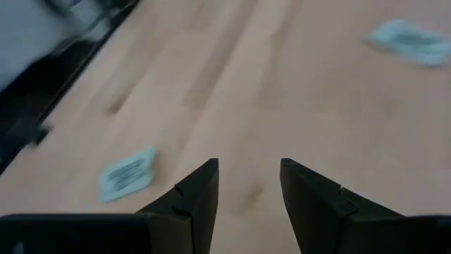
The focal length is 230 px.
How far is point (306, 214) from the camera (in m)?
0.08
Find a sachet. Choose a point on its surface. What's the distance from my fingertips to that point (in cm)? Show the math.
Where the fingertips would meet: pixel (249, 167), depth ≈ 10.9 cm
Sachet: pixel (127, 173), depth ≈ 20.5 cm
Ahead = object depth - fingertip depth = 20.5 - 10.9 = 9.6 cm
Right of the fingertips ≈ -10.1 cm
Down from the fingertips ≈ 2.2 cm
Distance = √(ahead² + right² + down²) = √(9.6² + (-10.1)² + 2.2²) = 14.1 cm
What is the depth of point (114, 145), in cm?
22.4
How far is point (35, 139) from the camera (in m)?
0.25
